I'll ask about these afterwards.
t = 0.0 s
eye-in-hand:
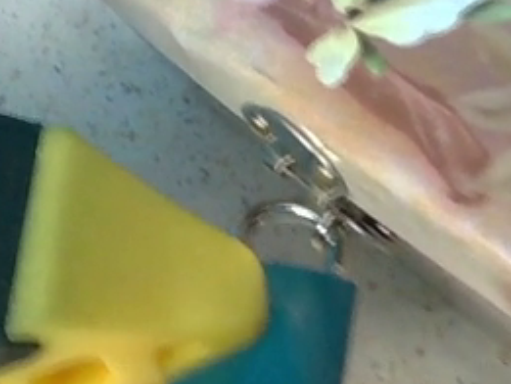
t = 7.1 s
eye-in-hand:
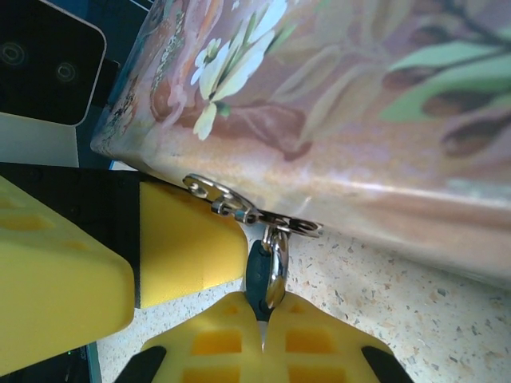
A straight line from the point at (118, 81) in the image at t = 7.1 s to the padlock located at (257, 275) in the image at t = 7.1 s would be 11.6 cm long.
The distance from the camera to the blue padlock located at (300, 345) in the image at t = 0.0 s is 11.1 cm.
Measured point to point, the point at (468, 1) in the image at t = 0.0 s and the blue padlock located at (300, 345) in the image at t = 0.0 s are 5.2 cm apart.
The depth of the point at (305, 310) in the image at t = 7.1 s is 7.9 cm.
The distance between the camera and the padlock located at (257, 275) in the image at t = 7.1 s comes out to 9.0 cm.
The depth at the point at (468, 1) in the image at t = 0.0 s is 10.0 cm.
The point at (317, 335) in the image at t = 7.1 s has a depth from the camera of 7.1 cm.
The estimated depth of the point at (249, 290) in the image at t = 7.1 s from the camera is 8.8 cm.
